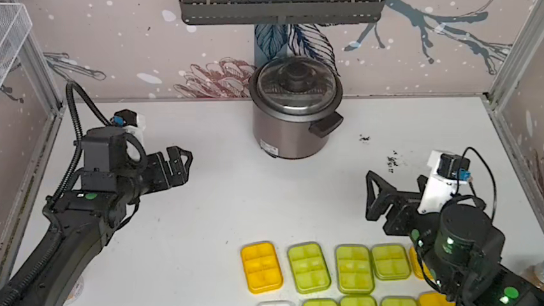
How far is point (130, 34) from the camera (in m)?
1.133
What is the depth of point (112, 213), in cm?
63.2
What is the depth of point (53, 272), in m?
0.502
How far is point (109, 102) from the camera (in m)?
1.246
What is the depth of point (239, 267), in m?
0.942
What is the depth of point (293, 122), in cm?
98.6
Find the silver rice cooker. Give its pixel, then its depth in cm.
(296, 99), 97.7 cm
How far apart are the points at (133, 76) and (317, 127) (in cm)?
53.0
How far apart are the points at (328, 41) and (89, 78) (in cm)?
63.2
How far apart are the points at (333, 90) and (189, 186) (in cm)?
39.4
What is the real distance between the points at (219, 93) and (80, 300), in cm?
62.5
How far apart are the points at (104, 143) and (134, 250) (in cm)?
38.3
